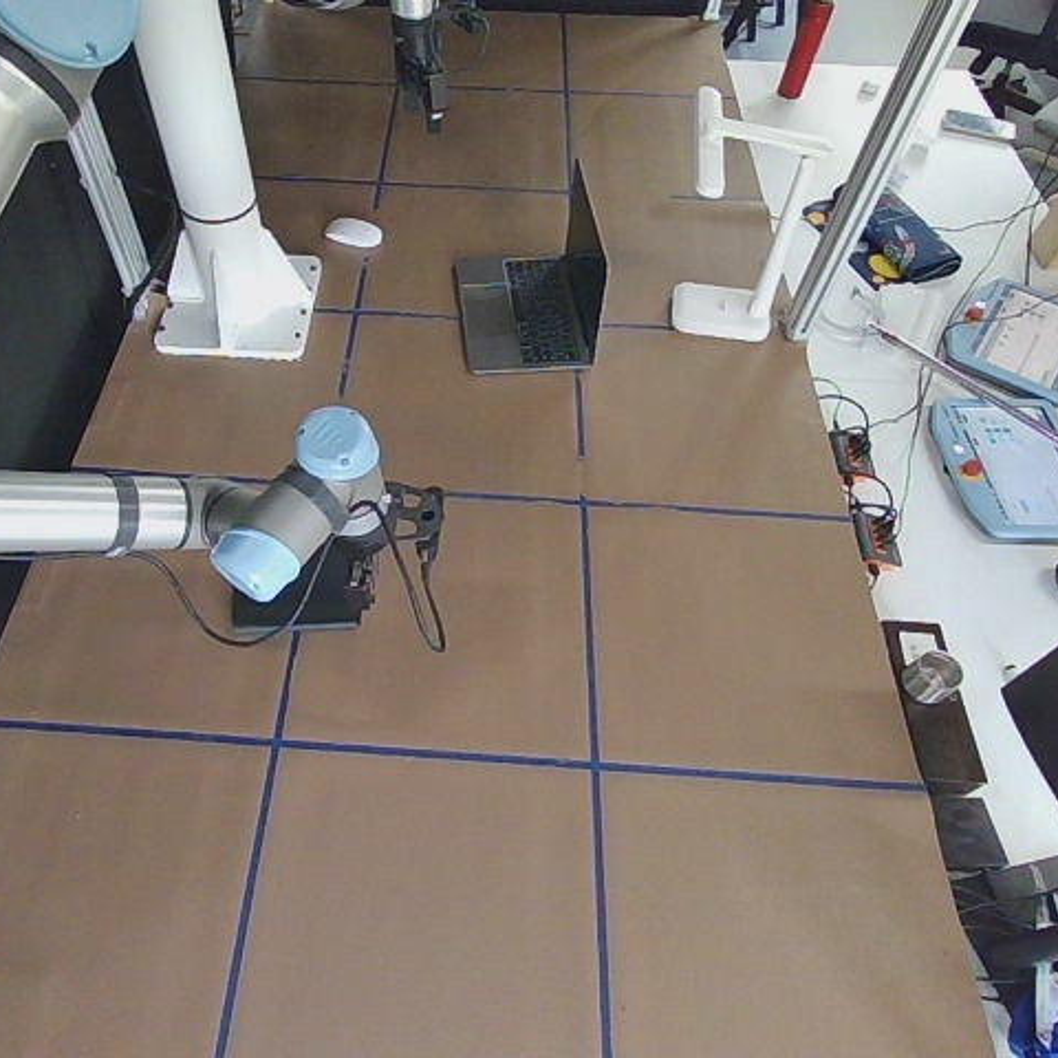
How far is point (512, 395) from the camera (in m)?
1.361
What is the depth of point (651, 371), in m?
1.400
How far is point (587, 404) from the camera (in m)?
1.352
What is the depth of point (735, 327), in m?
1.434
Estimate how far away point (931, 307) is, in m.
1.622
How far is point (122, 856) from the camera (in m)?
0.948
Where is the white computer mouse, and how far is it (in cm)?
(340, 230), 159.0 cm
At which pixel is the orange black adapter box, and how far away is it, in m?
(854, 452), 1.379 m
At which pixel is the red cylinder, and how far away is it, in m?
(803, 47), 2.039 m
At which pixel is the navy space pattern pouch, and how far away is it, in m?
(898, 243), 1.723 m
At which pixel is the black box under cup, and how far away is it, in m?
(946, 750), 1.057 m
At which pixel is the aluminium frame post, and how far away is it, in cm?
(935, 36), 102.2 cm
